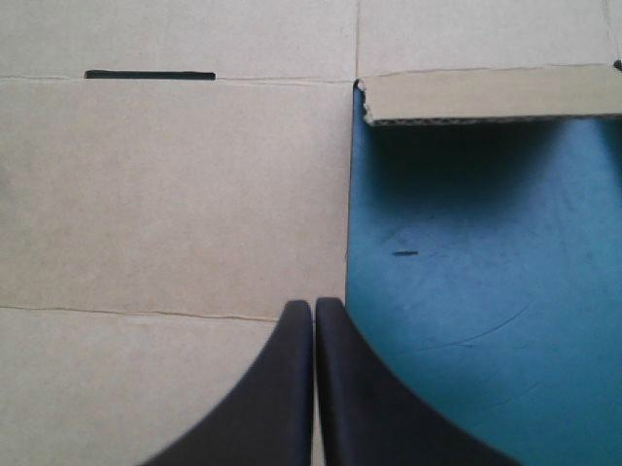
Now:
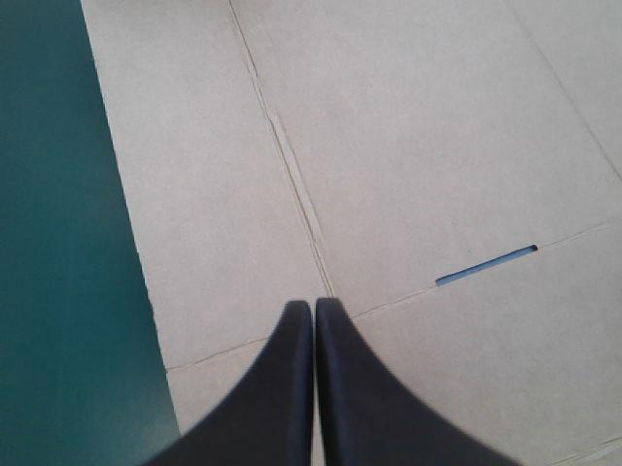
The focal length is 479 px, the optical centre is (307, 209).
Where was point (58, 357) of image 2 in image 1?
out of view
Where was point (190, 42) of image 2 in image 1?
out of view
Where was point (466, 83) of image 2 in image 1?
out of view
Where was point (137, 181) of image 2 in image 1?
out of view
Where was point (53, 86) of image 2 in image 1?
out of view
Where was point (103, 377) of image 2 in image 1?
out of view
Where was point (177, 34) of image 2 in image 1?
out of view
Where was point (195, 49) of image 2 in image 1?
out of view
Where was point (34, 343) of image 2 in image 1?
out of view
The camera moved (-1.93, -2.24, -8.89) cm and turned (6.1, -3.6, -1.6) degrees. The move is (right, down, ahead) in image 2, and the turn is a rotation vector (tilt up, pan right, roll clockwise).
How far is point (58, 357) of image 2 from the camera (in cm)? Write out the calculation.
In image 1: out of view, so can't triangulate
Estimated depth ≈ 28.8 cm
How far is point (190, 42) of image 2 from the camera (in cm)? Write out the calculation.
In image 1: out of view, so can't triangulate
Estimated depth ≈ 34.1 cm
